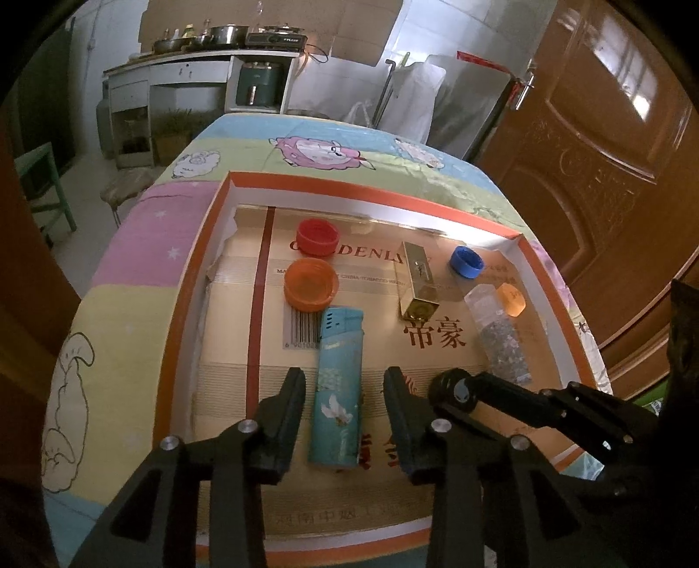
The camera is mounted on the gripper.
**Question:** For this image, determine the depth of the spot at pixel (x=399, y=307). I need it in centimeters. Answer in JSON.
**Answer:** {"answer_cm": 17.2}

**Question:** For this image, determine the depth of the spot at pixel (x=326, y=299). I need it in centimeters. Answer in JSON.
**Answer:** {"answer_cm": 14.5}

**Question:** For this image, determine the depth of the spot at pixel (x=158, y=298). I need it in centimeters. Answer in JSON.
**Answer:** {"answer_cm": 13.2}

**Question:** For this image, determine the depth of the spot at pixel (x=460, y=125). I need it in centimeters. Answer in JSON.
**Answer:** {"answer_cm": 109.7}

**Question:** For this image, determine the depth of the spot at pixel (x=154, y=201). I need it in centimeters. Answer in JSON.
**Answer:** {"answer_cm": 17.8}

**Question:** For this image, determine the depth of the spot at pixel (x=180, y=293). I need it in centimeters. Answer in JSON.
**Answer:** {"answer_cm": 10.8}

